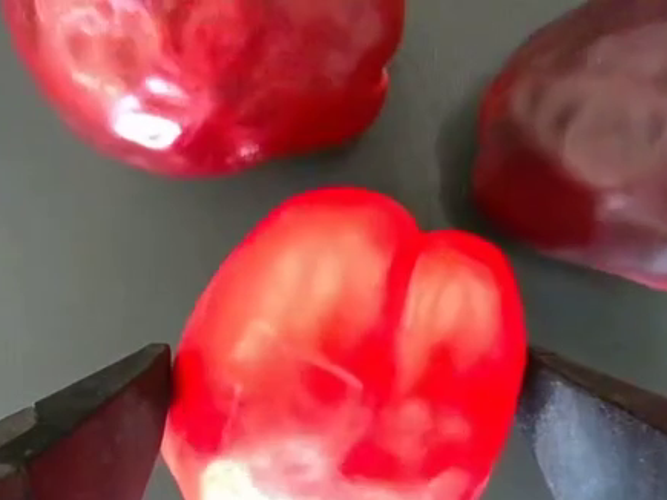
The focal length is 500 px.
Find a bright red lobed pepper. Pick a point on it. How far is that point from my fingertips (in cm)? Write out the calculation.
Where the fingertips would meet: pixel (343, 364), depth ≈ 11.0 cm
Bright red lobed pepper: pixel (354, 365), depth ≈ 8.6 cm
Ahead = object depth - fingertip depth = 8.6 - 11.0 = -2.4 cm
Right of the fingertips ≈ 0.0 cm
Down from the fingertips ≈ -0.4 cm
Distance = √(ahead² + right² + down²) = √((-2.4)² + 0.0² + (-0.4)²) = 2.4 cm
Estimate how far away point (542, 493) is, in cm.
15.2
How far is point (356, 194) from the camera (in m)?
0.10
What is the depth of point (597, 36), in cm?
9.3
